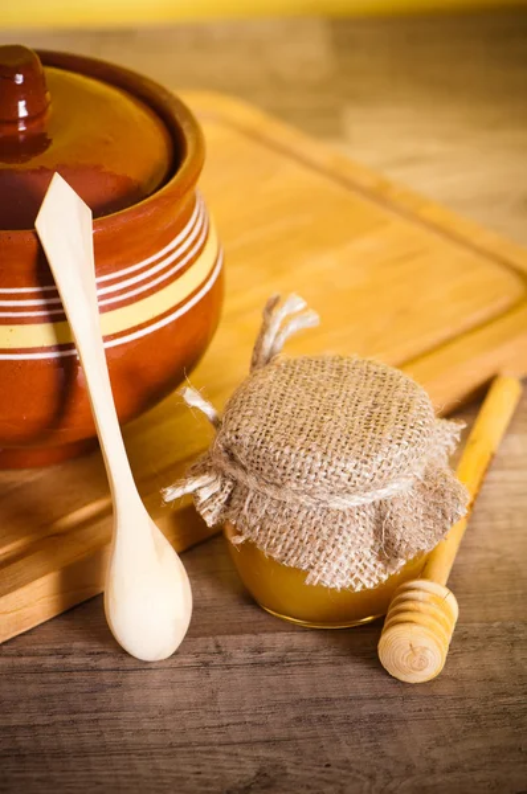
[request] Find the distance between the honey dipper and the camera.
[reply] Approx. 59.2 centimetres.
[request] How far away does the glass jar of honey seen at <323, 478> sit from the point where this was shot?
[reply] Approx. 57.2 centimetres.
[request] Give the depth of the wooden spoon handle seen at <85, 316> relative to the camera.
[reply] Approx. 58.9 centimetres.
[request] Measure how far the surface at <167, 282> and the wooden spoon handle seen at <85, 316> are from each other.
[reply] Approx. 4.7 centimetres.
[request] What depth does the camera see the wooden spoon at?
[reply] Approx. 59.4 centimetres.
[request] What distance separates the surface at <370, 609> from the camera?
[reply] Approx. 61.5 centimetres.
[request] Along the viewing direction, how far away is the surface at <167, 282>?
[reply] Approx. 62.4 centimetres.
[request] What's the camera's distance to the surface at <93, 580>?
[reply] Approx. 63.5 centimetres.
